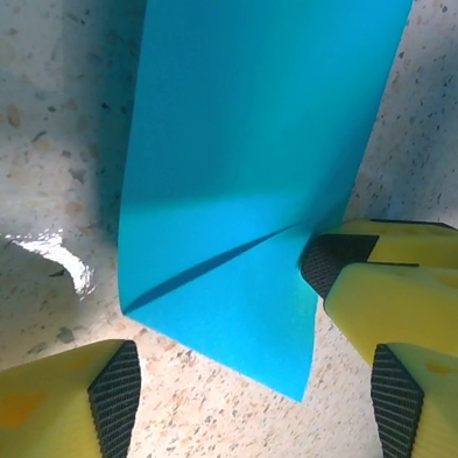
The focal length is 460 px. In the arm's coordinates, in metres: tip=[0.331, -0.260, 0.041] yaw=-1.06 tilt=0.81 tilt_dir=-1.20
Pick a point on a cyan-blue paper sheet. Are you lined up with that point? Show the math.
Cyan-blue paper sheet: at (276, 14)
Going straight down, the gripper lands at: (172, 292)
Gap right in the image ~ 0.034 m
Gap up in the image ~ 0.059 m
Image right, in the arm's axes = (cos(yaw), sin(yaw)) = (cos(-1.06), sin(-1.06)) = (0.489, -0.872)
Image up, in the arm's axes = (-sin(yaw), cos(yaw)) = (0.872, 0.489)
Move = gap right * image right + gap up * image up = 0.034 * (0.489, -0.872) + 0.059 * (0.872, 0.489) = (0.068, -0.001) m
Goal = tip + move = (0.331, -0.260) + (0.068, -0.001) = (0.399, -0.261) m
Length of the move = sqrt(0.068**2 + (-0.001)**2) = 0.068 m
Lined up (within 0.02 m)? 0.068 >= 0.02, so no
